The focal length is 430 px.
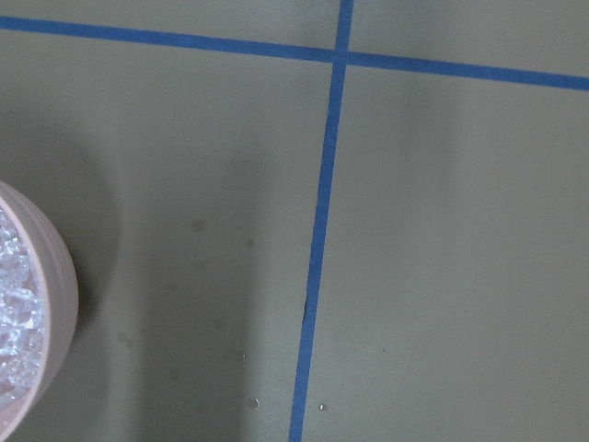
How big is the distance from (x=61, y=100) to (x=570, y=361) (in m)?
0.444

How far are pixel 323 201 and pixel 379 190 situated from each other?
0.044 meters

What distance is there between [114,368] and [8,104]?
22.5cm

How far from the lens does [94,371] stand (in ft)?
1.109

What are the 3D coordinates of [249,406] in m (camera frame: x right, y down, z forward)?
(-0.036, 0.147, 0.335)

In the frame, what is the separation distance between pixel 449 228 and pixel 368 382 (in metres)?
0.135

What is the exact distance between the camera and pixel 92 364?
0.338 meters

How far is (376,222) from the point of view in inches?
12.94

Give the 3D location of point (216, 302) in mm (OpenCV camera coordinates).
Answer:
(-62, 65, 334)

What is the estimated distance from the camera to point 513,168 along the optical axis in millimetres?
324

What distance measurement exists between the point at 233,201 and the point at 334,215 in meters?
0.080

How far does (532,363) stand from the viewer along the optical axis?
1.076 ft

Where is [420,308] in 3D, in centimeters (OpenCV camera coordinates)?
(9.6, 6.9, 33.0)

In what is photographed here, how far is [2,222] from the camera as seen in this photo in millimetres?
296

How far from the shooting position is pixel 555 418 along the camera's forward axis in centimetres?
32.9

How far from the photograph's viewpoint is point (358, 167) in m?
0.328

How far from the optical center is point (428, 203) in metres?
0.327

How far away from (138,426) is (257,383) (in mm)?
102
